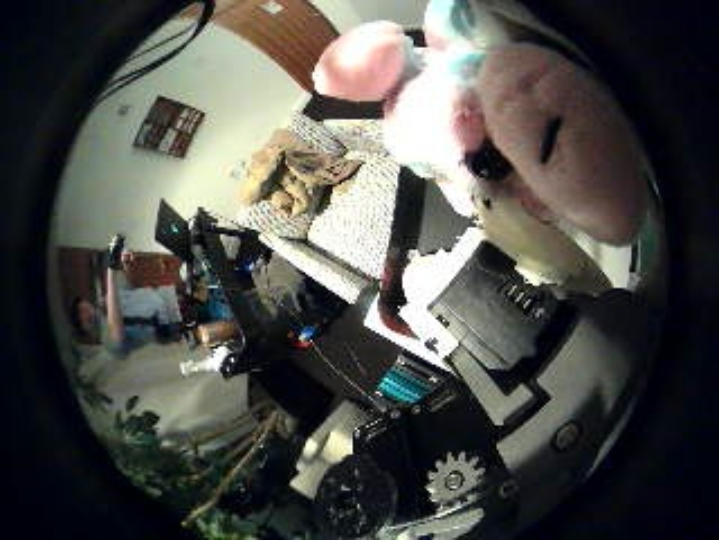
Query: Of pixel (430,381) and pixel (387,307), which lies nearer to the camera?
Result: Pixel (387,307)
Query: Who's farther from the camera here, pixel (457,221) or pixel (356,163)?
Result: Pixel (356,163)
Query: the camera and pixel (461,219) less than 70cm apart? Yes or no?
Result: Yes
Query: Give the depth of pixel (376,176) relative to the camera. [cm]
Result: ~80.6cm
